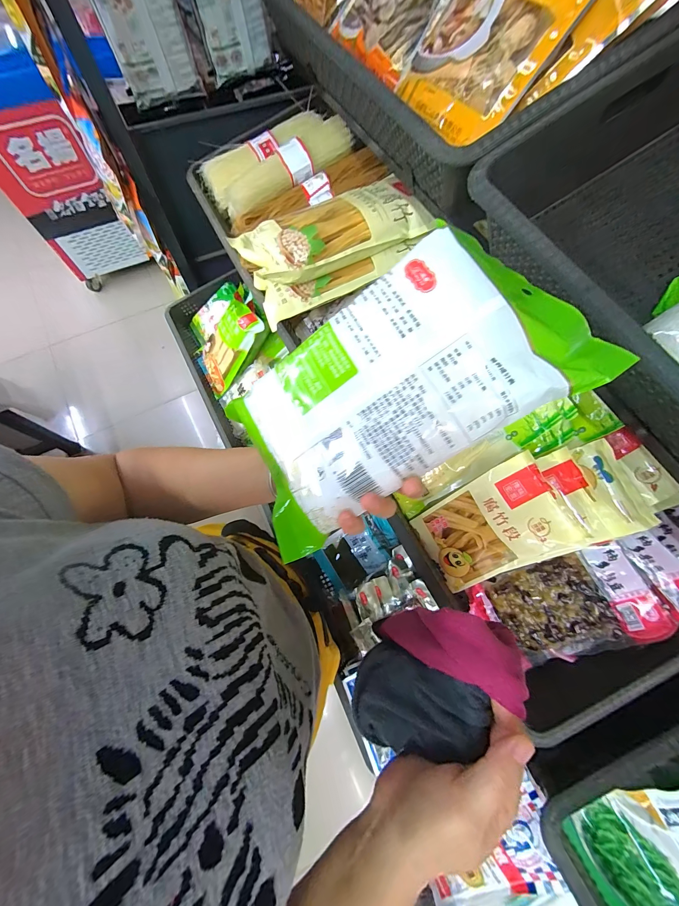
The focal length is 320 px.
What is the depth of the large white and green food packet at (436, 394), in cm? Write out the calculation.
Endpoints: (284, 559), (637, 355)
Physical size ≈ 28.8 cm
Size in pixels = √((637 - 284)² + (559 - 355)²) = 408 px
Distance = focal length · physical size / size in pixels = 320 · 28.8 / 408 = 22.6 cm
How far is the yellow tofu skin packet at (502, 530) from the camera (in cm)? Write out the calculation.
Endpoints: (447, 585), (570, 511)
Physical size ≈ 19.3 cm
Size in pixels = √((570 - 447)² + (585 - 511)²) = 144 px
Distance = focal length · physical size / size in pixels = 320 · 19.3 / 144 = 42.9 cm
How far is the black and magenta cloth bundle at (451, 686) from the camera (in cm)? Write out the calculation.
Endpoints: (352, 693), (529, 693)
Physical size ≈ 14.4 cm
Size in pixels = 529 - 352 = 177 px
Distance = focal length · physical size / size in pixels = 320 · 14.4 / 177 = 26.0 cm
